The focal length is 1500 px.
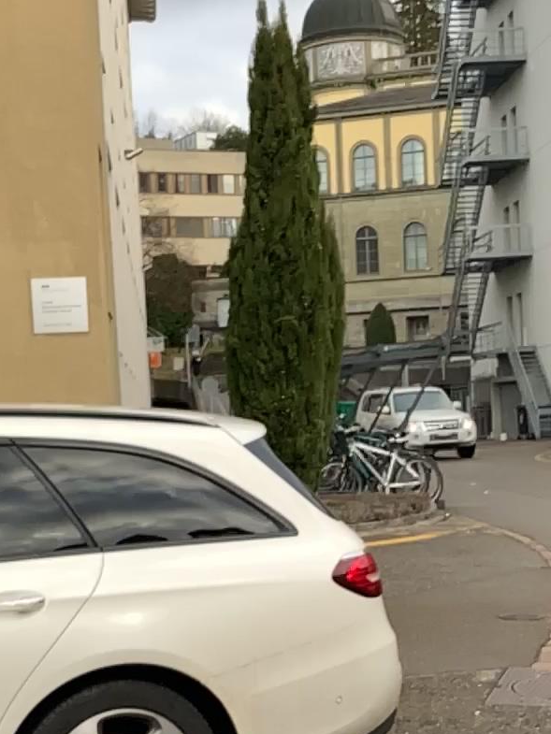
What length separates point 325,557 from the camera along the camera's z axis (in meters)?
4.89

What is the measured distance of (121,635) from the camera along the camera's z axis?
4.37 metres

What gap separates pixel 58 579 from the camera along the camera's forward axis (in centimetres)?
449

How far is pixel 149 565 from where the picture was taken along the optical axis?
4.67 m
